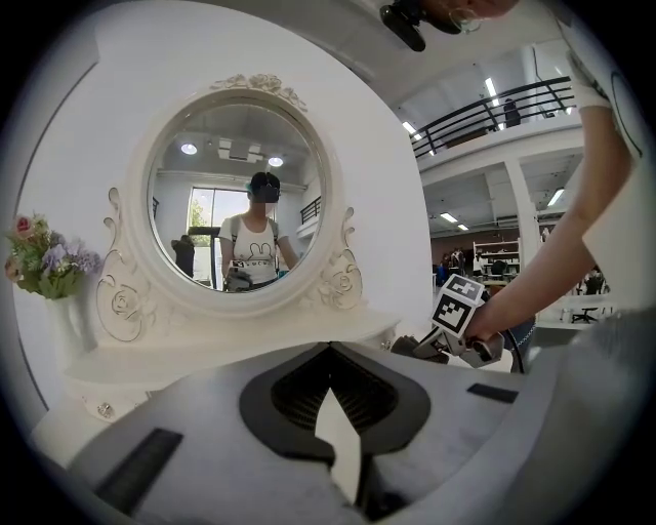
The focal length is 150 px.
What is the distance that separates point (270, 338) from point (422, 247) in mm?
875

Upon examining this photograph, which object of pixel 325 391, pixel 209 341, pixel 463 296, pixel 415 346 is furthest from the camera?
pixel 415 346

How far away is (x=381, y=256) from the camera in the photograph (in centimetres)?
56.1

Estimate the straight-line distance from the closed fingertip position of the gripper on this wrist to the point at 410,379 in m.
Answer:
0.06

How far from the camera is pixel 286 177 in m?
0.40

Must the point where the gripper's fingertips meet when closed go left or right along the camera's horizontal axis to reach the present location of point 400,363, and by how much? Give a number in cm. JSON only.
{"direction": "right", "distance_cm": 3.1}

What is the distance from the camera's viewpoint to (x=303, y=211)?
0.42 metres

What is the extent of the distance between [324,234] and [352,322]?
9.87 inches

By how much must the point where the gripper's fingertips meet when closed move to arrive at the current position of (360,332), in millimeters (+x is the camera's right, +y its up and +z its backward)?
(65, -102, -209)

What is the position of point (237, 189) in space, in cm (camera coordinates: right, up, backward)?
(-22.2, 18.1, -32.9)

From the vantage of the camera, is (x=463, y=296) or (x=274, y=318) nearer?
(x=463, y=296)

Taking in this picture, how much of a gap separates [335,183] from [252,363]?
0.46 m

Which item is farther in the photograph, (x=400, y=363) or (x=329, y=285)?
(x=329, y=285)

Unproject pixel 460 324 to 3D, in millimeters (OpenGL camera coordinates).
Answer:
(206, -96, -185)

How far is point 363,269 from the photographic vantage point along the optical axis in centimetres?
49.6

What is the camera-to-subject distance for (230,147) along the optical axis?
321 mm

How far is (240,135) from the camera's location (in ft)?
1.10

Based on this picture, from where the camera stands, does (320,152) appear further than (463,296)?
Yes

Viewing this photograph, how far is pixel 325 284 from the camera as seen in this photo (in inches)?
16.14

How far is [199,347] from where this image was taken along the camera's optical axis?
0.777ft

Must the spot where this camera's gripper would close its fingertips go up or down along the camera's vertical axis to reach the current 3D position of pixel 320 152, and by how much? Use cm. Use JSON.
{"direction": "up", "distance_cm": 40.1}

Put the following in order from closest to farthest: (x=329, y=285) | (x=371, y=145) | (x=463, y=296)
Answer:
(x=463, y=296)
(x=329, y=285)
(x=371, y=145)

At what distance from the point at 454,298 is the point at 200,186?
558 mm

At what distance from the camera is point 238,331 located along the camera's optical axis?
11.35 inches

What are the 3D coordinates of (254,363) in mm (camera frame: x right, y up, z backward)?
(-39, -55, -70)

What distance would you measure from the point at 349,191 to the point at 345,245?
0.624ft

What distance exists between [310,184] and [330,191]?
7.1cm
